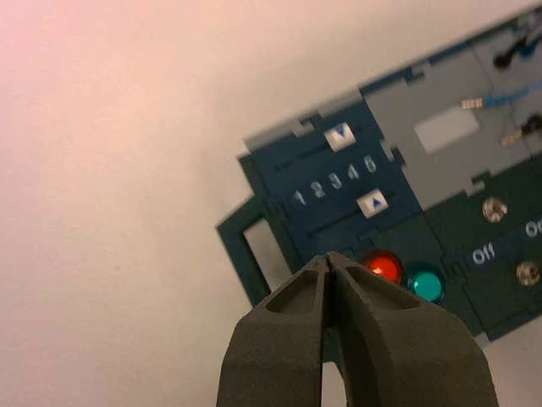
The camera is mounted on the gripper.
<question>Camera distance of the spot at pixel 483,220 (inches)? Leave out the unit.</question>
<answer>10.4</answer>
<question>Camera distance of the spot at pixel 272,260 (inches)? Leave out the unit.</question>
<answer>14.0</answer>
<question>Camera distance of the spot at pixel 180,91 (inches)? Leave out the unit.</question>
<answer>15.2</answer>
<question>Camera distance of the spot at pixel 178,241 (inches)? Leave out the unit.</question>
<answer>14.5</answer>
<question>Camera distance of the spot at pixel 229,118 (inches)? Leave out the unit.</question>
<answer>14.9</answer>
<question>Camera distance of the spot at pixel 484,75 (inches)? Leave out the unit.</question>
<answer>10.9</answer>
